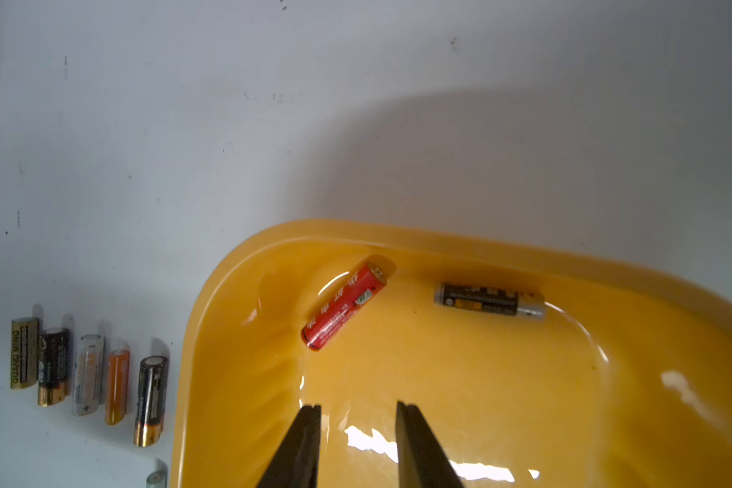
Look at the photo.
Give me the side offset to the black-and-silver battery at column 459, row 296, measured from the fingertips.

Right by 0.044 m

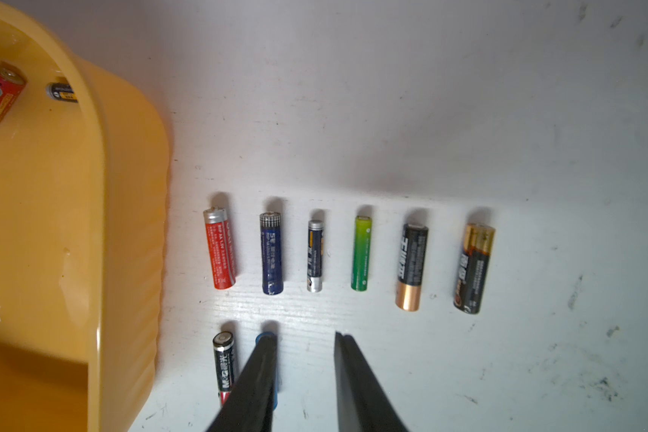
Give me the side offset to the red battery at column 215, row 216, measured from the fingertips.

Left by 0.052 m

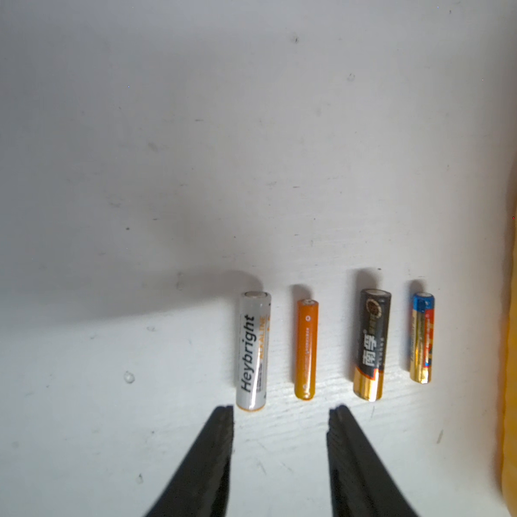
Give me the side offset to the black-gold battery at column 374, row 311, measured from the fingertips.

Right by 0.042 m

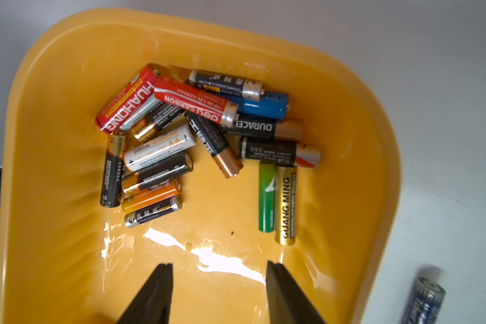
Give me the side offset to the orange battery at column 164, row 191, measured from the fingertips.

Left by 0.036 m

